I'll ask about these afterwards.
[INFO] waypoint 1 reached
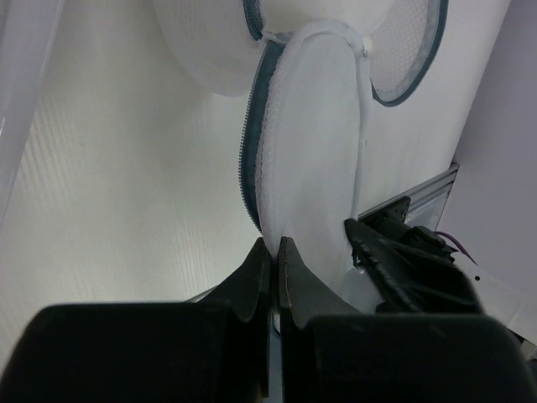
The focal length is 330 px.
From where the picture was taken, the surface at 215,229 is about 375 millimeters away.
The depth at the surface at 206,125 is 307 millimeters.
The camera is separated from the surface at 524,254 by 727 millimeters.
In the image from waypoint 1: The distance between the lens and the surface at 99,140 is 254 millimeters.
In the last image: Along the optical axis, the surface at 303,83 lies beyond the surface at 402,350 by 121 millimeters.
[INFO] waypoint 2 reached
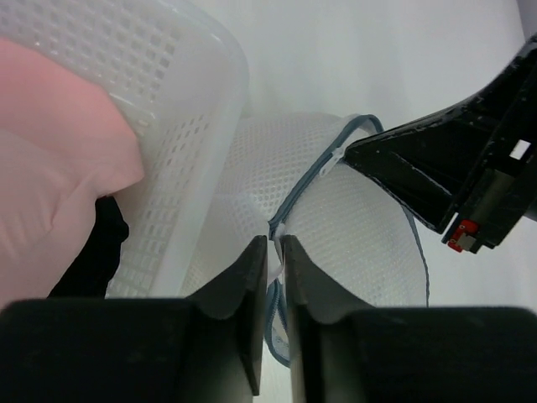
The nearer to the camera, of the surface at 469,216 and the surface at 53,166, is the surface at 469,216.
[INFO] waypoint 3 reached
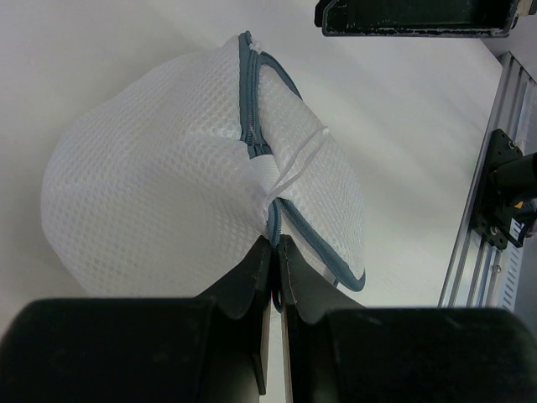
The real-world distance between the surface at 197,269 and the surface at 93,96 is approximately 186 millimeters.
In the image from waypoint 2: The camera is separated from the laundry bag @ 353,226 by 215 millimeters.
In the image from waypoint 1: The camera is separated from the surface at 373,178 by 548 millimeters.
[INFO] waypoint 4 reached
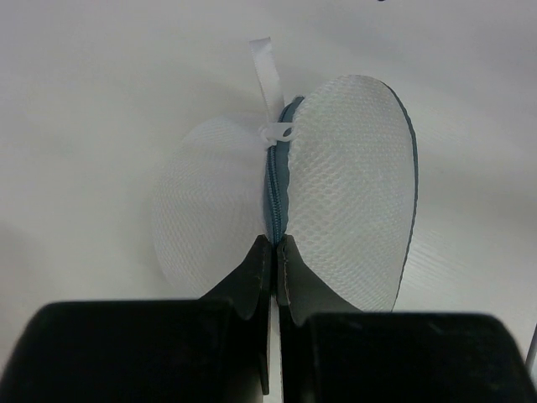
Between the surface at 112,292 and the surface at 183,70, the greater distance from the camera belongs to the surface at 183,70.
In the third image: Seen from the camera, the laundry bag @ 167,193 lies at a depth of 158 millimeters.
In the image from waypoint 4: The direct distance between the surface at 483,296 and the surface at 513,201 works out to 103 millimeters.
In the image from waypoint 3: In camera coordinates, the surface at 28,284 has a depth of 217 millimeters.
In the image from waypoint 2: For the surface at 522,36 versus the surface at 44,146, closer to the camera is the surface at 44,146.
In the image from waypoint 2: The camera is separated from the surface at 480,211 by 153 millimeters.
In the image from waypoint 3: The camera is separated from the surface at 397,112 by 434 millimeters.
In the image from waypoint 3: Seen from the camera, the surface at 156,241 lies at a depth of 168 millimeters.
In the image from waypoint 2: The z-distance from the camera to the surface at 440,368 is 30 millimeters.
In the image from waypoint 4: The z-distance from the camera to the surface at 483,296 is 299 millimeters.
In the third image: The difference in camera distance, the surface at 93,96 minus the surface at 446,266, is -149 millimeters.
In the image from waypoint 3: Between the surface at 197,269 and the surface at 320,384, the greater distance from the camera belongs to the surface at 197,269.
